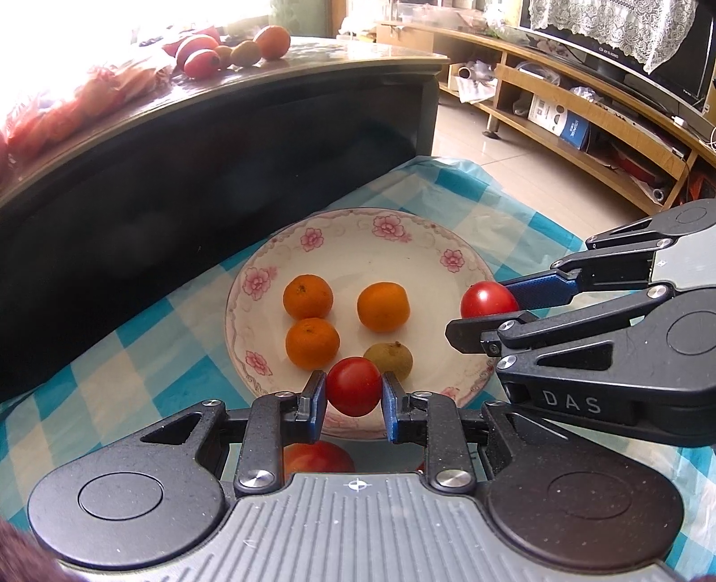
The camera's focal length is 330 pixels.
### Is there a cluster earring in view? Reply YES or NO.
NO

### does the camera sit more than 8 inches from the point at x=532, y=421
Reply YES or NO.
NO

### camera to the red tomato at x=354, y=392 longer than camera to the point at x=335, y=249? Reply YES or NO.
NO

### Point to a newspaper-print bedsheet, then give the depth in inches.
I can't tell, because I don't see any newspaper-print bedsheet.

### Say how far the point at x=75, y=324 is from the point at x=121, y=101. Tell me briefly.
Somewhere around 7.3 inches.

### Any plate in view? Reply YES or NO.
YES

